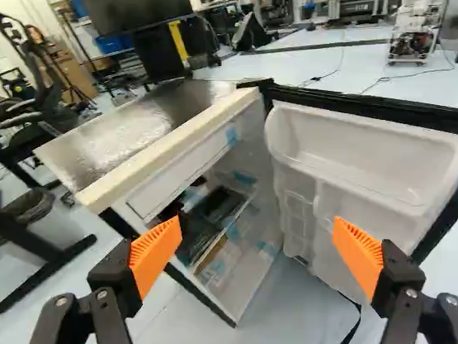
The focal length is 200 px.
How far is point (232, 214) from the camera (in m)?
0.741
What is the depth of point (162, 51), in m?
3.544
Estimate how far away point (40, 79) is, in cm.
117.7
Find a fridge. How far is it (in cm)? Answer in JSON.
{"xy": [291, 159], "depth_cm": 51.4}
